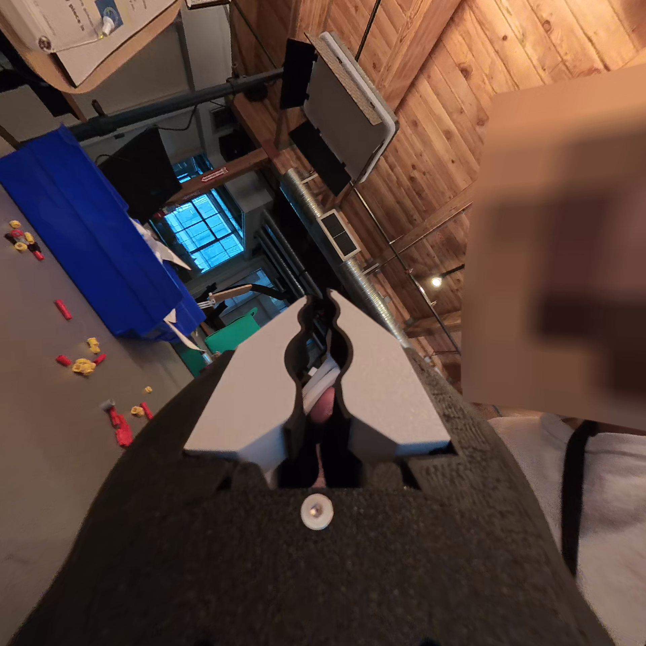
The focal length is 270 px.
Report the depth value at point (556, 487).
9.6 inches
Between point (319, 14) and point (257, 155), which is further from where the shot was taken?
point (257, 155)
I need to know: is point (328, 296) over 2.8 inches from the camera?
yes
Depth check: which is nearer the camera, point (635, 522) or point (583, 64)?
point (635, 522)
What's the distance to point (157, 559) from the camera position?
1.7 inches
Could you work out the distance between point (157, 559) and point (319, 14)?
166.0 inches
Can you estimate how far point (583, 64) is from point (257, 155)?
155.6 inches
